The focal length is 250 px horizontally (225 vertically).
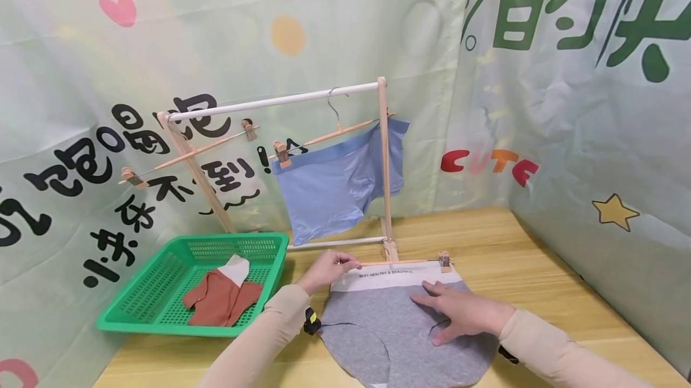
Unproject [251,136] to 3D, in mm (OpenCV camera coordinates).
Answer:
(-213, -153, 605)

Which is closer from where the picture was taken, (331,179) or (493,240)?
(331,179)

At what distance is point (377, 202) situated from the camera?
775 millimetres

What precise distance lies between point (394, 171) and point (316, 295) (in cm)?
38.4

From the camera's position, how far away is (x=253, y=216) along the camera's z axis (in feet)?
2.60

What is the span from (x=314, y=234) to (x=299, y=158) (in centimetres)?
20.0

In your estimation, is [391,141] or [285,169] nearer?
[285,169]

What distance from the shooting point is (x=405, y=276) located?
596 millimetres

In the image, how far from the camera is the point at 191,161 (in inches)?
22.22

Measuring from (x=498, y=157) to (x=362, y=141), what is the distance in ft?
1.27

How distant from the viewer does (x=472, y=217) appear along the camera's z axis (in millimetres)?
753

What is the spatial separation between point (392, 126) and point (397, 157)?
92mm

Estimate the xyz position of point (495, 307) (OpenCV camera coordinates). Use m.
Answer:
(0.233, 0.191, 0.382)

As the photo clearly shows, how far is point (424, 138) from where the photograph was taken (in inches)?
24.10

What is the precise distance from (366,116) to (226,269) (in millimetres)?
569

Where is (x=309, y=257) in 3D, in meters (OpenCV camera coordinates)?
(-0.091, 0.203, 0.729)

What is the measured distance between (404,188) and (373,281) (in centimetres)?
29.4

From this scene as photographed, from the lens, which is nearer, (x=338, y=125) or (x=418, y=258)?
(x=338, y=125)

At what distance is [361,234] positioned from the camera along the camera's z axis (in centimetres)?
73.3

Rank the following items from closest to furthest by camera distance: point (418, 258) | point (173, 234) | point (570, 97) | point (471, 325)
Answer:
1. point (471, 325)
2. point (570, 97)
3. point (418, 258)
4. point (173, 234)

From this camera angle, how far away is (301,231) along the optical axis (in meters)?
0.54

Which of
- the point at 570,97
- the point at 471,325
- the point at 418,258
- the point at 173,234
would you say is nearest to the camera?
the point at 471,325

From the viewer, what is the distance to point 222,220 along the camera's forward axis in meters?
0.66
